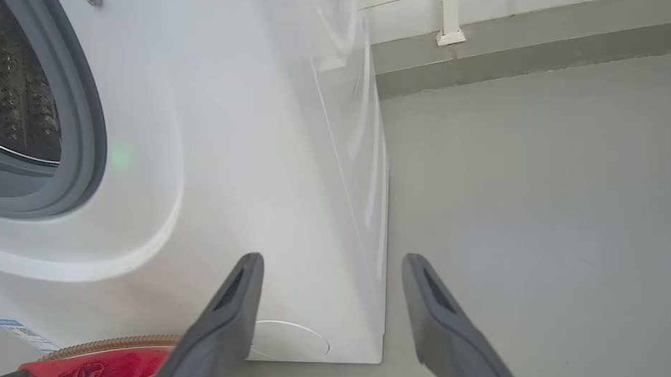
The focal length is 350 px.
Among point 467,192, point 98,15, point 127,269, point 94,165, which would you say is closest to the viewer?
point 98,15

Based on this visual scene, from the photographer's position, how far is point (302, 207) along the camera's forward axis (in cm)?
23.7

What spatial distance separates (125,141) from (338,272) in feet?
0.614

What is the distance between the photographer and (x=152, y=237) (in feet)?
0.964

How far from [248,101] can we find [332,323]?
0.235 metres

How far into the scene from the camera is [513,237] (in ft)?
1.643

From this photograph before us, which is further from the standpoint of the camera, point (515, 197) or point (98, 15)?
point (515, 197)

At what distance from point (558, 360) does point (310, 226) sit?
12.48 inches

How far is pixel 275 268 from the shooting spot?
11.31 inches

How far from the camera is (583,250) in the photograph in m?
0.457

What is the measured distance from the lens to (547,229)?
0.496m

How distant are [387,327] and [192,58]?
380mm

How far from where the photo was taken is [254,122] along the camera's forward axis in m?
0.198

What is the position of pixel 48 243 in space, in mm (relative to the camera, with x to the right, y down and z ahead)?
(-295, 56, 337)

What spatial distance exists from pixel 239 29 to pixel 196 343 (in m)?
0.149

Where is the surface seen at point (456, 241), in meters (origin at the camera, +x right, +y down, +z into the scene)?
(0.178, 0.079, 0.519)

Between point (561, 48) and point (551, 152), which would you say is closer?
point (551, 152)

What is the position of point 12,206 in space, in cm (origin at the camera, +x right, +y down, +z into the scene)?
(-30.2, 1.6, 30.4)

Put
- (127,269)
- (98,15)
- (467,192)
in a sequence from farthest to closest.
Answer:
(467,192), (127,269), (98,15)

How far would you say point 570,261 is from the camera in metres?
0.449

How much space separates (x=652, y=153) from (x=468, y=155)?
10.79 inches

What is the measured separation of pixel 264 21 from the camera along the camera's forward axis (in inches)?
6.47
